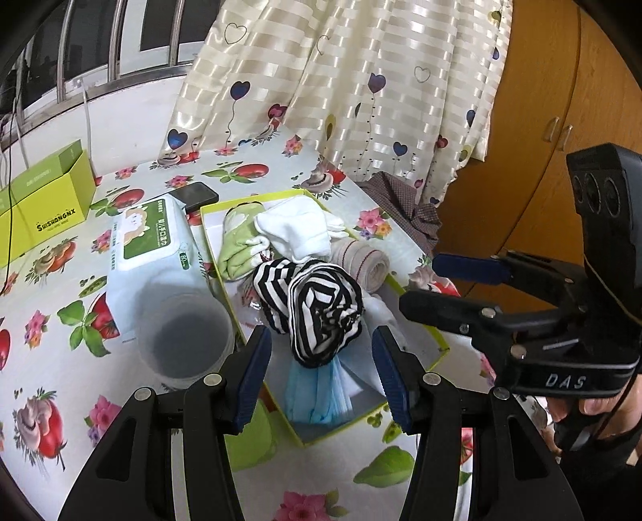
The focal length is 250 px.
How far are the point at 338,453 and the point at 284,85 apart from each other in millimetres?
609

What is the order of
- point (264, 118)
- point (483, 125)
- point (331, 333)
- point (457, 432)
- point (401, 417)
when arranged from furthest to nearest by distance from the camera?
point (483, 125) > point (264, 118) > point (331, 333) > point (401, 417) > point (457, 432)

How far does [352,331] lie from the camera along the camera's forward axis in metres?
0.166

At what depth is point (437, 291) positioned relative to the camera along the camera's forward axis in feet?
0.925

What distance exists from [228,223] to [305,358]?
18.6 cm

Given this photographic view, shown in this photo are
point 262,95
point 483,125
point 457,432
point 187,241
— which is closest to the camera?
point 457,432

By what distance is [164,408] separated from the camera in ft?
0.203

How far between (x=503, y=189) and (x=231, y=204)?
34.83 inches

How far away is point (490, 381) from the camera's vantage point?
0.204 meters

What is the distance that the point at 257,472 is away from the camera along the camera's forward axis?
5.09 inches

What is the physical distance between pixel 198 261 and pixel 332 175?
0.276 m

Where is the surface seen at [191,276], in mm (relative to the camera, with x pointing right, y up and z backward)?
(-103, -6, -180)

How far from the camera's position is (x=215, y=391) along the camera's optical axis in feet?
0.227

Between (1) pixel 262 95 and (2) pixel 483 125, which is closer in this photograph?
(1) pixel 262 95

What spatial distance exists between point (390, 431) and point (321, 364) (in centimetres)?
9.4

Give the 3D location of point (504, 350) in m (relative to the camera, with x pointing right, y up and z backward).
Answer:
(0.072, -0.032, -0.073)

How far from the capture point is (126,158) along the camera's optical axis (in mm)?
385

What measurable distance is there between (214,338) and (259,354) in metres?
0.066

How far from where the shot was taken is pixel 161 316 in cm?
14.4

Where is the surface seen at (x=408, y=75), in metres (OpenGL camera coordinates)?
(0.252, 0.546, -0.502)

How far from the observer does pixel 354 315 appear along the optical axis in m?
0.162

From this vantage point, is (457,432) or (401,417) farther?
(401,417)

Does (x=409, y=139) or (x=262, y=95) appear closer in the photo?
(x=262, y=95)
